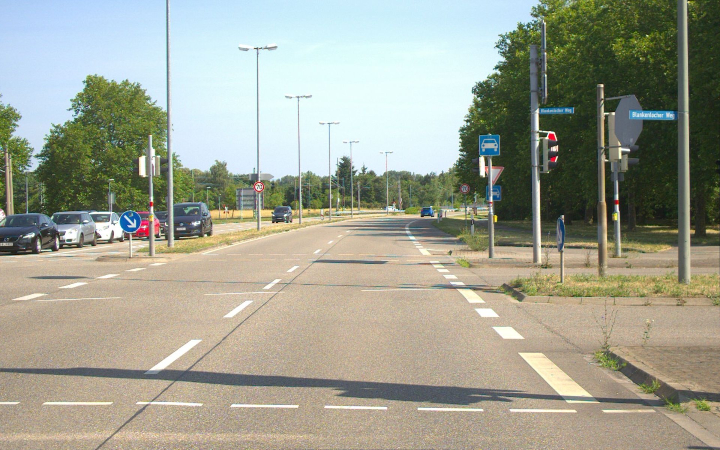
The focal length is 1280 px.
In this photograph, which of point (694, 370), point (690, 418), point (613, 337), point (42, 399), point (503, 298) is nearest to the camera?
point (690, 418)

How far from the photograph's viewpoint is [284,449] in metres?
8.08

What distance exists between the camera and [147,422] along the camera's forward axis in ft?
29.2

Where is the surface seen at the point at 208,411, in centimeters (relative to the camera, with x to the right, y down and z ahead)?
(-111, 141, 957)

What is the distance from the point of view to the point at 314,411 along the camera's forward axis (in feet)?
31.6

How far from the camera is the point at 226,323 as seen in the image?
16.6 meters

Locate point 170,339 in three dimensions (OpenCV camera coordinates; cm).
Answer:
(-211, 134, 1447)

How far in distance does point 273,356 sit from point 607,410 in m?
4.44

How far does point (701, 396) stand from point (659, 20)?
59224 mm

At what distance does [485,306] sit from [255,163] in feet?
174

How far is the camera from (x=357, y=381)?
36.9ft

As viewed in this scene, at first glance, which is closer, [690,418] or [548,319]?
[690,418]

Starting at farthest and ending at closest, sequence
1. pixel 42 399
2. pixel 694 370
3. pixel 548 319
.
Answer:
pixel 548 319 → pixel 694 370 → pixel 42 399

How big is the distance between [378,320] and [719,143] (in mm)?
39355

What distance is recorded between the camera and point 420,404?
10053mm

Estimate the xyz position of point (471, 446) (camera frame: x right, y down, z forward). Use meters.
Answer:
(0.74, 1.45, 8.29)

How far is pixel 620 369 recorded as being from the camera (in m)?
12.2

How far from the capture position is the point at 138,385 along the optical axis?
429 inches

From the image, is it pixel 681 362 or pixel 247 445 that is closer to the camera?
pixel 247 445

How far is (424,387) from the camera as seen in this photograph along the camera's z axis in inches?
430

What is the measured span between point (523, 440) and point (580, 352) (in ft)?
18.0

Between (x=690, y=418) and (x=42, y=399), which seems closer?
(x=690, y=418)

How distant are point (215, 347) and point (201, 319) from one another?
3463 mm
